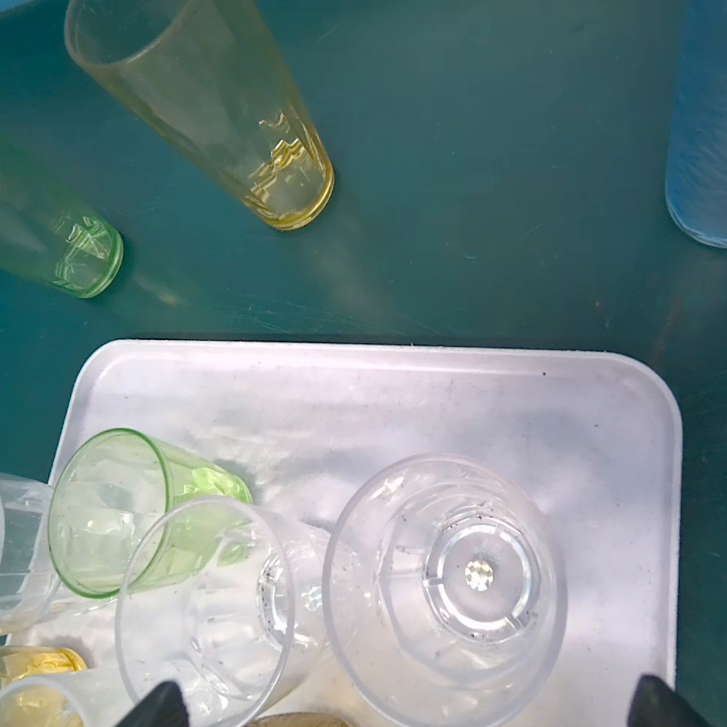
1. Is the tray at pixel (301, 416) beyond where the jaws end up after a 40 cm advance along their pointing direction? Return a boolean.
False
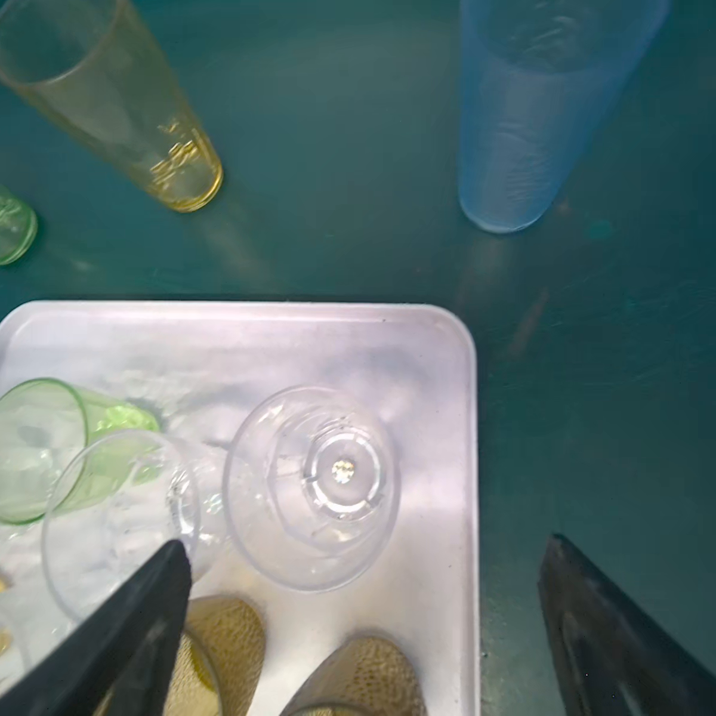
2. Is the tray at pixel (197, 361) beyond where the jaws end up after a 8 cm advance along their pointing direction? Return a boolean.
True
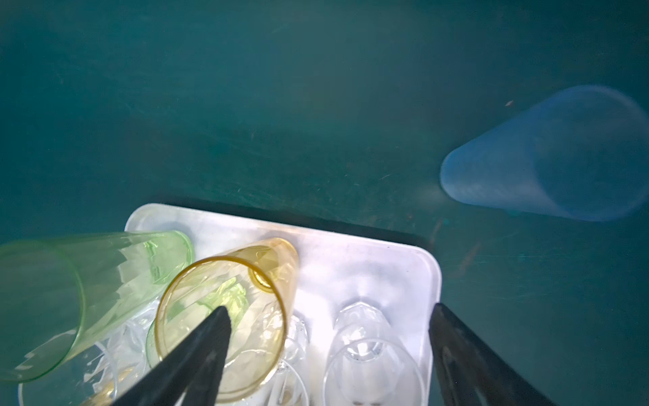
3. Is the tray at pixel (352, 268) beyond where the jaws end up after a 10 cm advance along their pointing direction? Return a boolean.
True
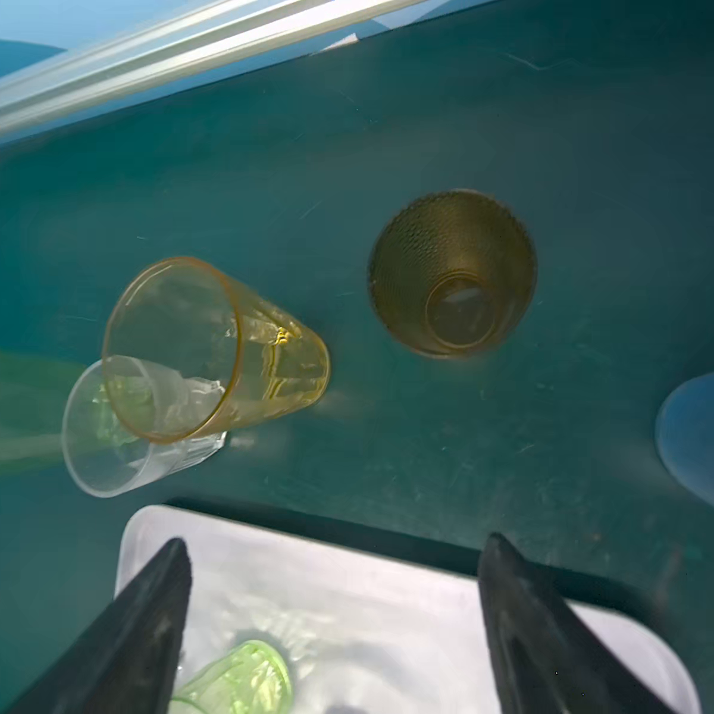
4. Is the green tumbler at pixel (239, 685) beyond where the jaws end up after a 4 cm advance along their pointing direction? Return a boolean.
True
